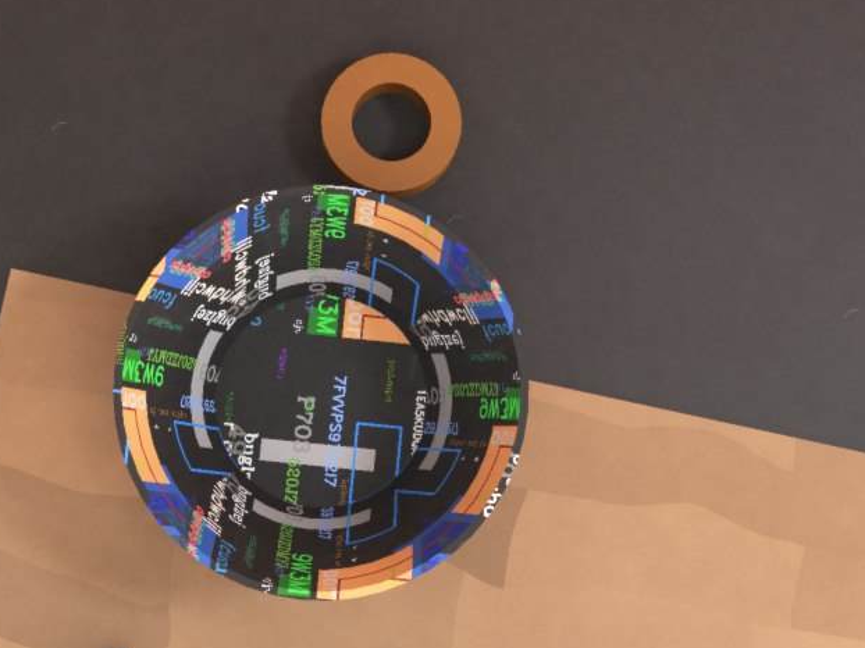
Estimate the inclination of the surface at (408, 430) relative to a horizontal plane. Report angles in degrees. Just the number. 0
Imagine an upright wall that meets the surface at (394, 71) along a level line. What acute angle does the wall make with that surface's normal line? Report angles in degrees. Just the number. 0
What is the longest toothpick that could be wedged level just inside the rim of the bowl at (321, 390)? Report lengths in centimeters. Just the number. 14.5
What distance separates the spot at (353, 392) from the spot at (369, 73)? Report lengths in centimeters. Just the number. 12.8
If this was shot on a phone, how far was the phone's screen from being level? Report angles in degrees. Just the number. 7
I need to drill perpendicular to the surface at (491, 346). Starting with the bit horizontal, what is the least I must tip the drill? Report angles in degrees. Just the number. 24
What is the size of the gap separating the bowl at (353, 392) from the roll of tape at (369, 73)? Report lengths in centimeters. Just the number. 3.3
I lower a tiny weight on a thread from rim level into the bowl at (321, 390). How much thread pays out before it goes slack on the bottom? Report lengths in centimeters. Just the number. 6.6
